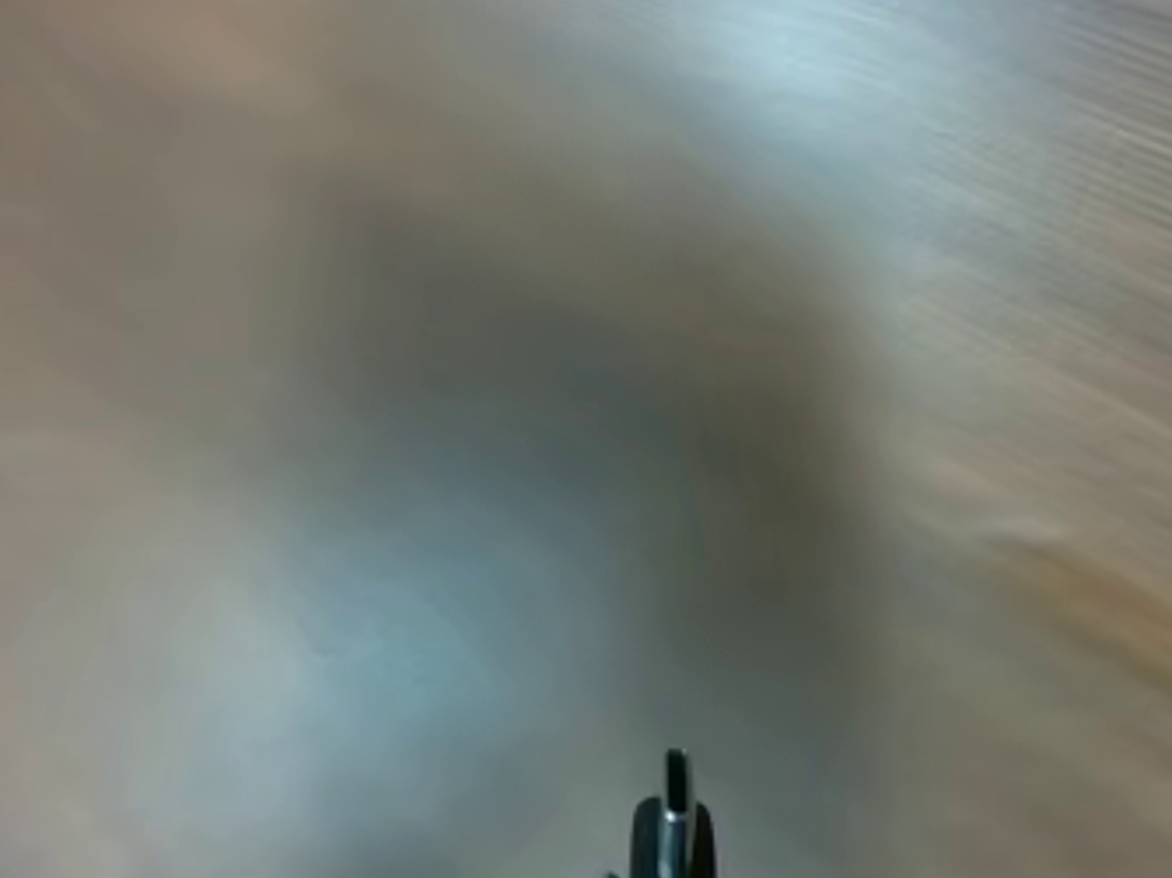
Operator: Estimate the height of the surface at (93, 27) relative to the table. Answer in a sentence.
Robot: It's 0.0 cm up.
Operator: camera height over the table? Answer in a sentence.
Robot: The camera is at 23.3 cm.
